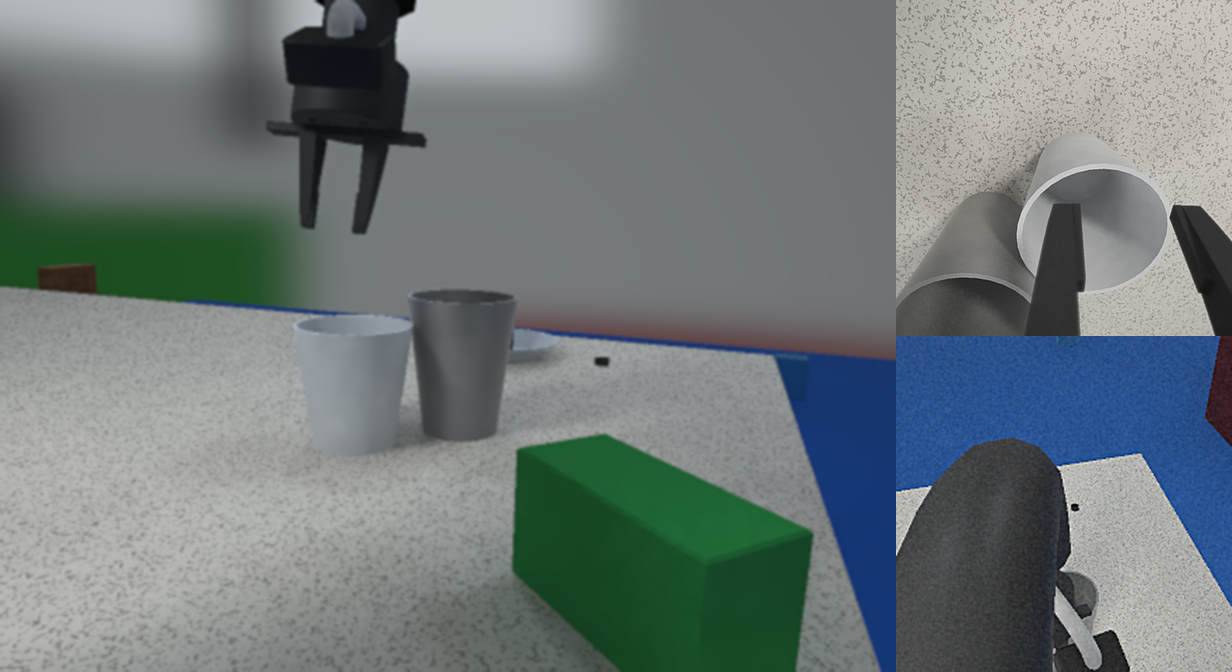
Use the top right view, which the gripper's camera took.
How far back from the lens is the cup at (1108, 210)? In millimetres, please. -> 256 mm
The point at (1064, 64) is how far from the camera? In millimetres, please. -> 237 mm
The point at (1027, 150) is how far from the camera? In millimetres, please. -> 262 mm
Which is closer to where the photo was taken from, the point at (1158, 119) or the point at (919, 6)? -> the point at (919, 6)
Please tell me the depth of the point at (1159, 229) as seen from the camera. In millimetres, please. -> 199 mm
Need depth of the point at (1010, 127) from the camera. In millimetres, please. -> 253 mm
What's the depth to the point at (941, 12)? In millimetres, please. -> 216 mm
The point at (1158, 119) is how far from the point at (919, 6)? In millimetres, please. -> 190 mm
